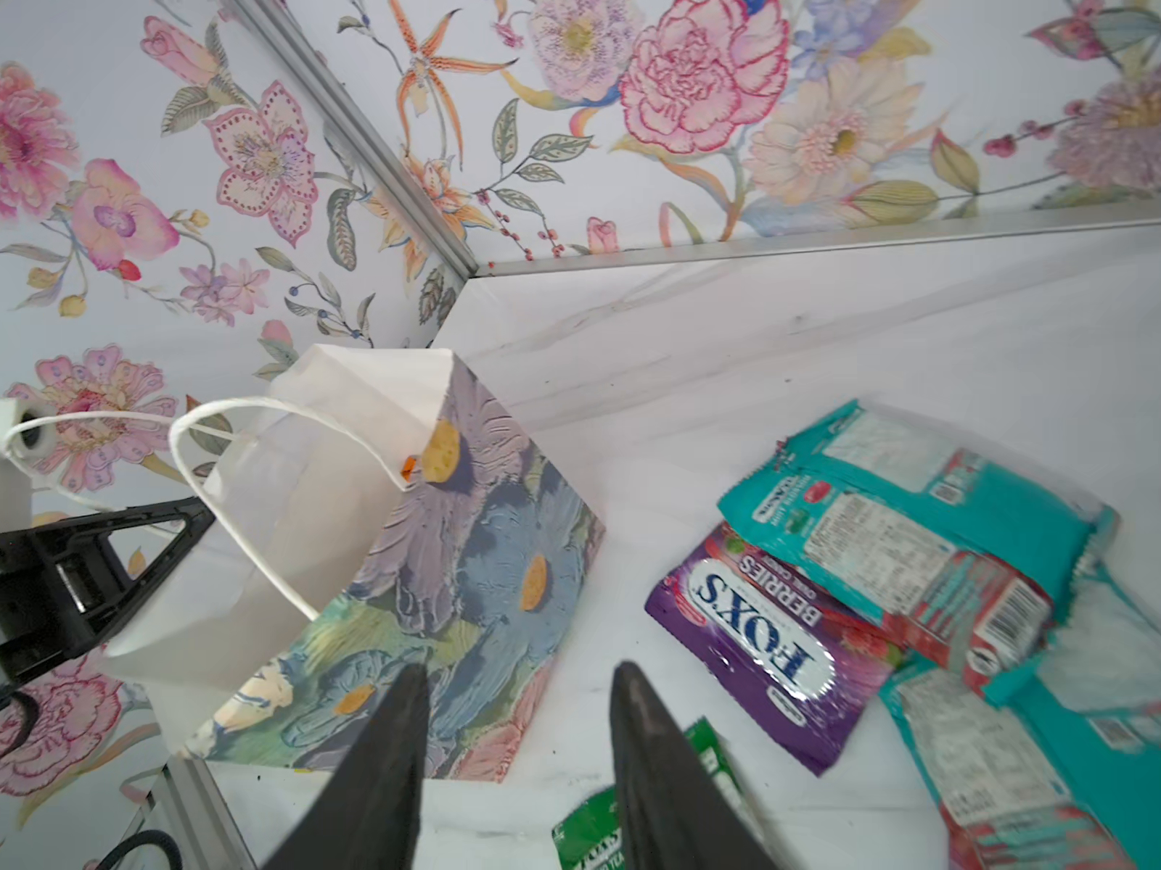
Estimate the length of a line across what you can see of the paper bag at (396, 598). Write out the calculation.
Actual size ≈ 27.1 cm
Edges: (209, 489), (544, 685)
Size in the image = √((544 - 209)² + (685 - 489)²) = 388 px
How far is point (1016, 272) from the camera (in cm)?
36.6
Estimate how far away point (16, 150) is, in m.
0.46
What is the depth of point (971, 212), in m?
0.43
